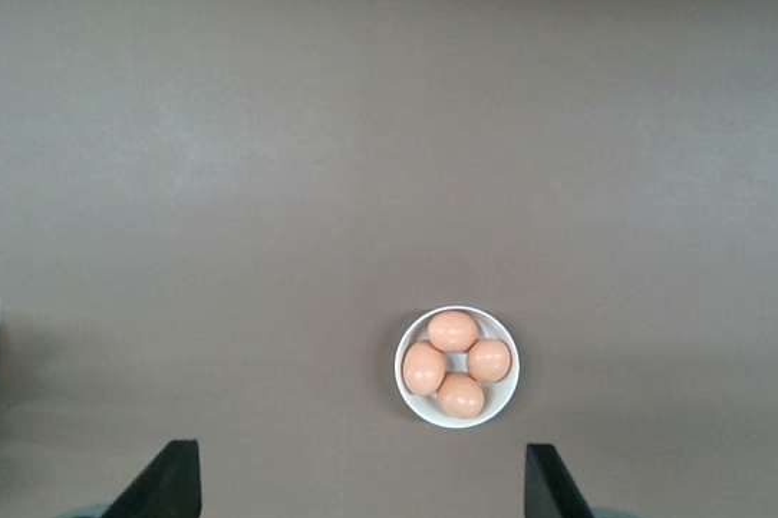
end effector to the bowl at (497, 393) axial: 0.36 metres.
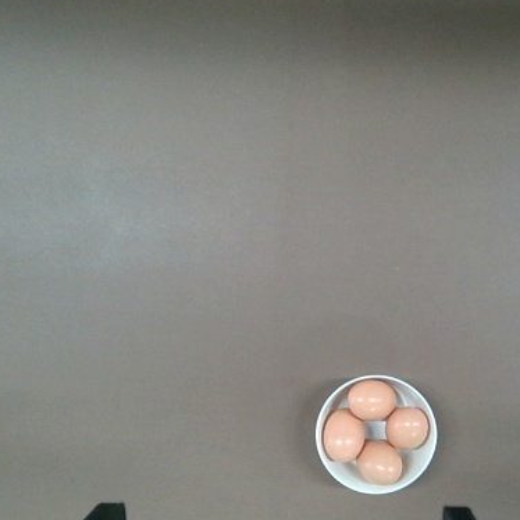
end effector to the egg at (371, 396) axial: 0.36 metres.
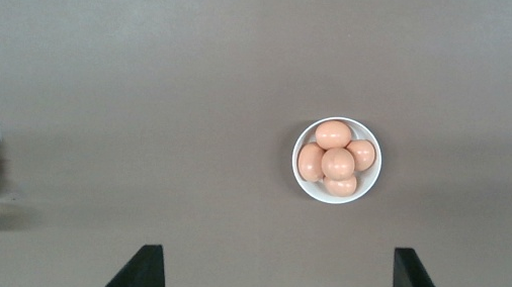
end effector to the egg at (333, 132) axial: 0.35 metres.
